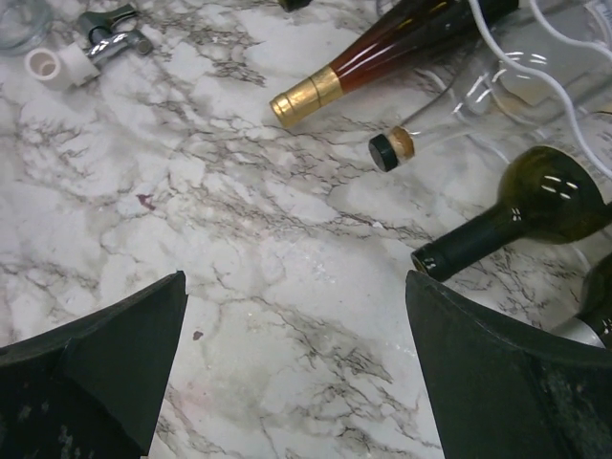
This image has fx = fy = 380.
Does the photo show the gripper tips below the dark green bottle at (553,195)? yes
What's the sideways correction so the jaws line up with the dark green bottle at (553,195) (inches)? right 6.7 in
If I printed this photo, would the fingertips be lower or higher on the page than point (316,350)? higher
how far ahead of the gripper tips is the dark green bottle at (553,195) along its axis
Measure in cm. 9.8 cm
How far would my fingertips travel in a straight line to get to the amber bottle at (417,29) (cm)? 26.7 cm
